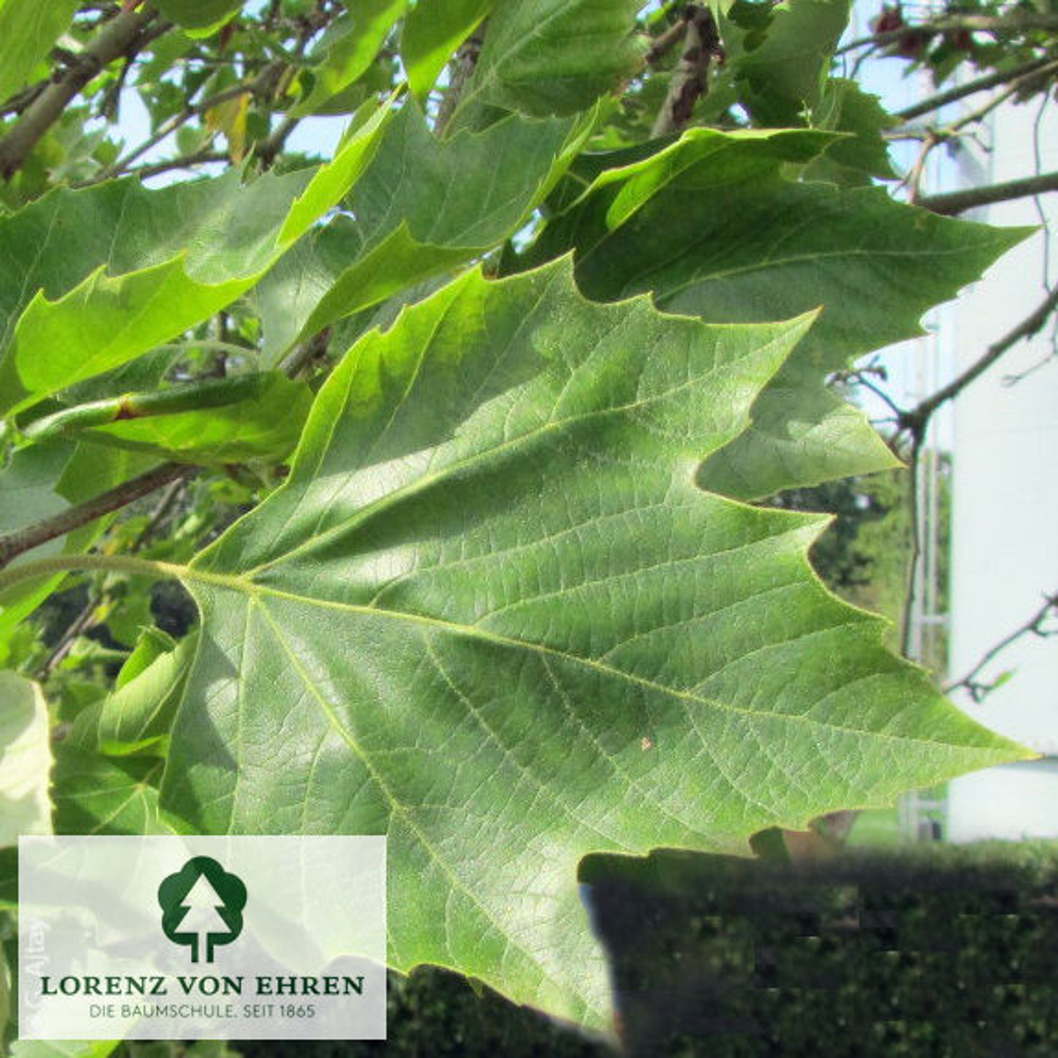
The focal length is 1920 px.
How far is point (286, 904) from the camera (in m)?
0.40
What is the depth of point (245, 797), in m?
0.39
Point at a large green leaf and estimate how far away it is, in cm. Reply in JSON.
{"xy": [538, 632], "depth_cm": 39.1}
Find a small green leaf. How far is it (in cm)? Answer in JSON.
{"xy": [768, 273], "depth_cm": 43.7}
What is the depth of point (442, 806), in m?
0.39
